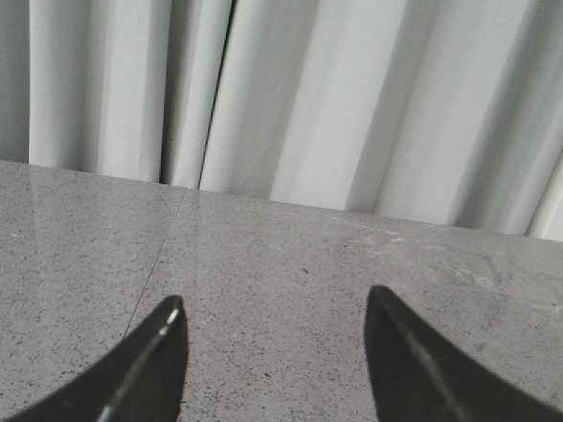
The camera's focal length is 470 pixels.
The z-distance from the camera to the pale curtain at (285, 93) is 69.7 cm.
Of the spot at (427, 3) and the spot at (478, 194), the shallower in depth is the spot at (427, 3).
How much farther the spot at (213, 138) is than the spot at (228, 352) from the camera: 26.9 cm.
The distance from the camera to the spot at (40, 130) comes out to 66.7 cm.
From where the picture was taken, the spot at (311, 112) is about 70.6 cm away.
